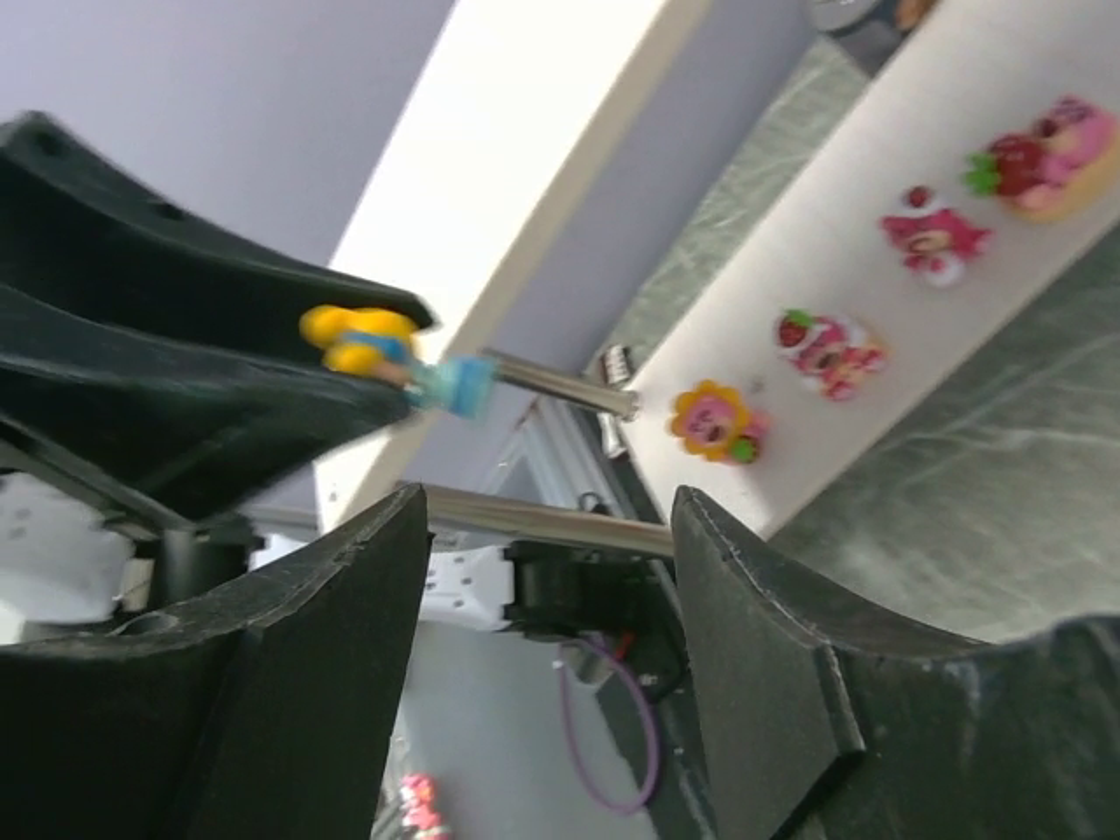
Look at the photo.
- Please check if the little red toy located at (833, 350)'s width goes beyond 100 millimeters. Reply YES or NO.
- NO.
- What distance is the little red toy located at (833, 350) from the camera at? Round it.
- ~42 centimeters.
